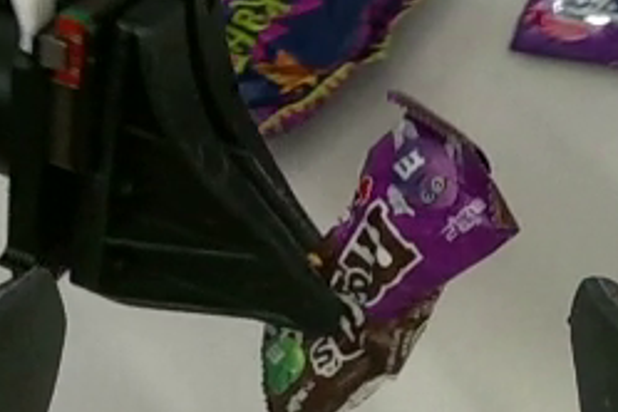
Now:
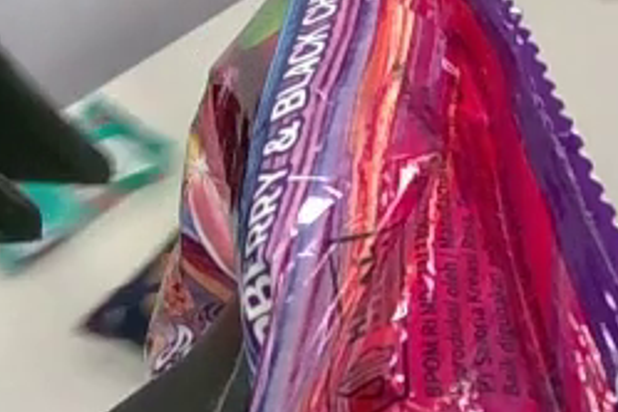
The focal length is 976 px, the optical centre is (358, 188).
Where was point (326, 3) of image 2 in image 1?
moved
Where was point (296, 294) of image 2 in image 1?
moved
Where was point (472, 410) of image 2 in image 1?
moved
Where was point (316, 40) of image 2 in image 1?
moved
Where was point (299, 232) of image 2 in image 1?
moved
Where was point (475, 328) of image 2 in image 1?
moved
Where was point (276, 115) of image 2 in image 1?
moved
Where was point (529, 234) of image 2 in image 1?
moved
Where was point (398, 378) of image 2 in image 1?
moved
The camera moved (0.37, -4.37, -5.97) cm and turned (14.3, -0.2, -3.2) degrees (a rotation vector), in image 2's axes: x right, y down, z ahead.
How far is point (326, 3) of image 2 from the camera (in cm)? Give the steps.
In image 1: it moved, so can't triangulate
Depth: about 12.1 cm
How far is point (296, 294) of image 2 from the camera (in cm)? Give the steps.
In image 1: it moved, so can't triangulate
Depth: about 9.3 cm
